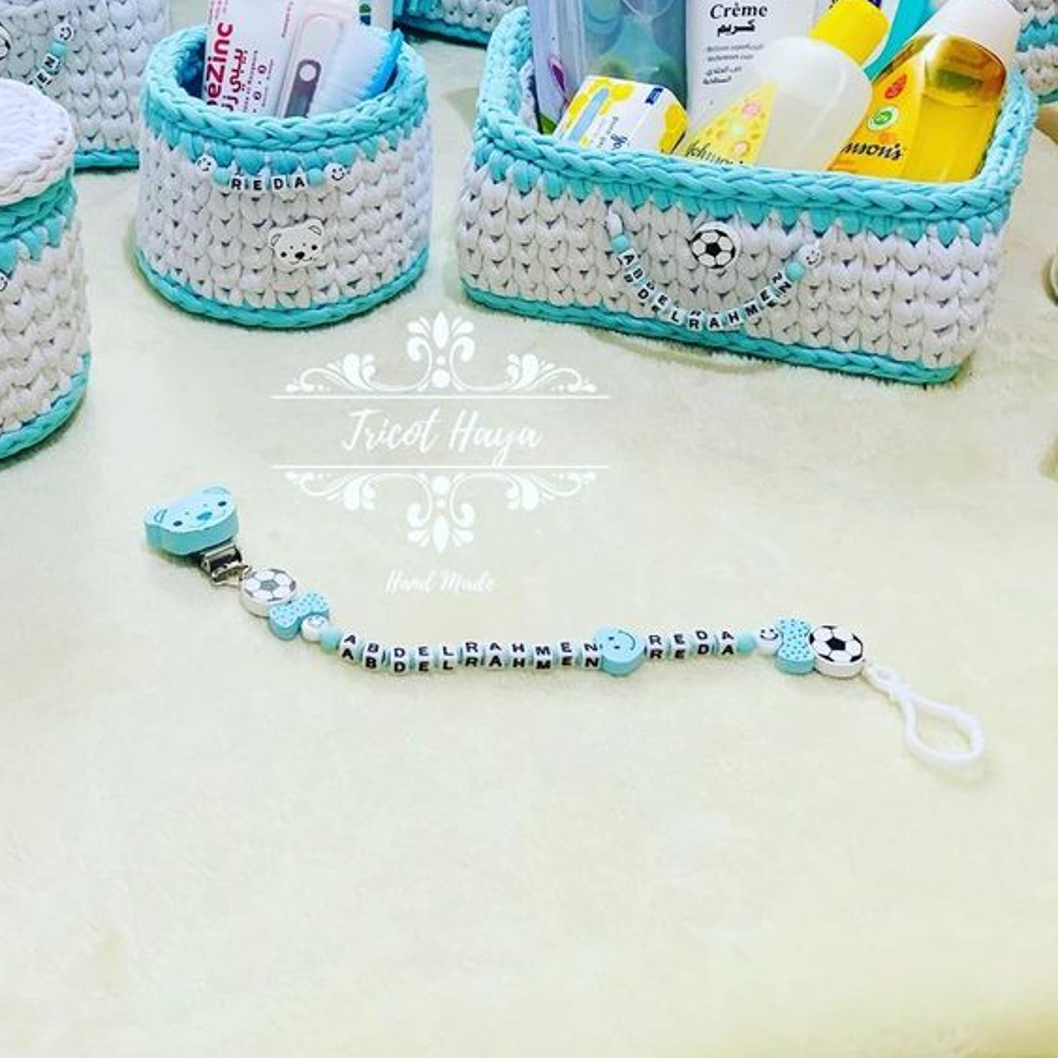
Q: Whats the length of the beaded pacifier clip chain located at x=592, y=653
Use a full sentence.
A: Tip to tip, the beaded pacifier clip chain located at x=592, y=653 measures about 283 mm.
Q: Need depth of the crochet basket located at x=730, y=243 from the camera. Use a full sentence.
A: From where the picture was taken, the crochet basket located at x=730, y=243 is about 1007 mm away.
